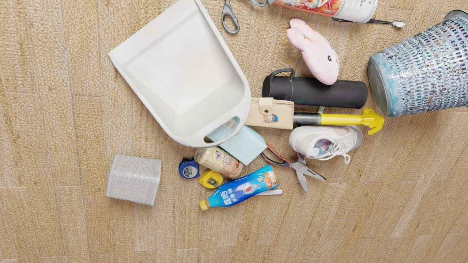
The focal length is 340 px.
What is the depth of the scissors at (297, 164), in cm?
90.2
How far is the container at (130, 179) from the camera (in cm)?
81.3
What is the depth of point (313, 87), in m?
0.752
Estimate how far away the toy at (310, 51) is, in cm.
72.3
